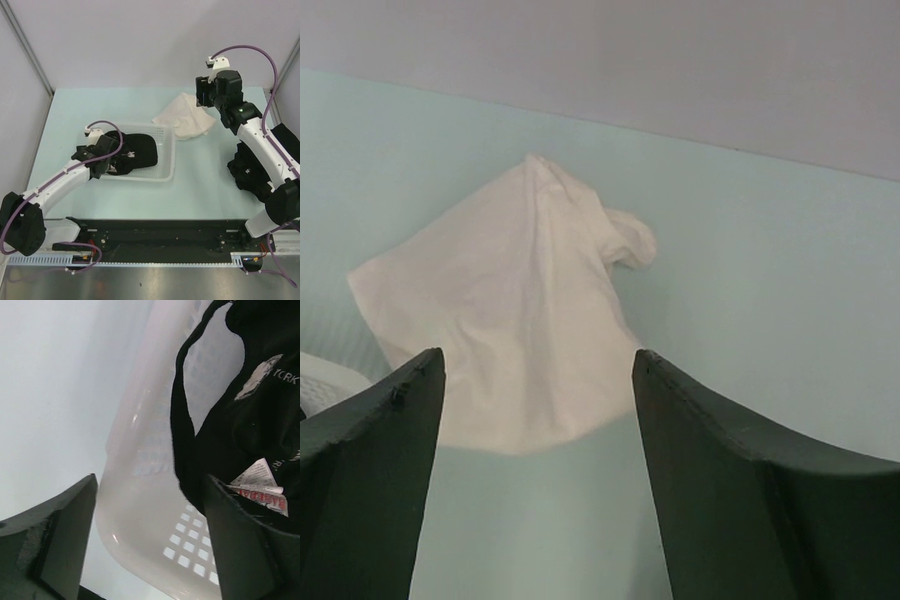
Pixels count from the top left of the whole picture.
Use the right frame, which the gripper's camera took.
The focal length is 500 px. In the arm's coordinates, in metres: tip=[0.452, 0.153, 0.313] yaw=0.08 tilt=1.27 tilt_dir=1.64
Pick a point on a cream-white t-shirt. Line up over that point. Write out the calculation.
Cream-white t-shirt: pixel (511, 326)
Going straight down, the gripper lands at: (533, 432)
Gap right in the image ≈ -0.017 m
Gap up in the image ≈ 0.080 m
Image right, in the arm's axes = (cos(yaw), sin(yaw)) = (cos(0.08), sin(0.08)) = (0.997, 0.080)
Image up, in the arm's axes = (-sin(yaw), cos(yaw)) = (-0.080, 0.997)
Move = gap right × image right + gap up × image up = -0.017 × (0.997, 0.080) + 0.080 × (-0.080, 0.997) = (-0.023, 0.078) m
New position = tip + move = (0.452, 0.153) + (-0.023, 0.078) = (0.429, 0.231) m
Distance to move = √((-0.023)² + 0.078²) = 0.081 m
Lined up already (within 0.02 m)? 0.081 ≥ 0.02, so no
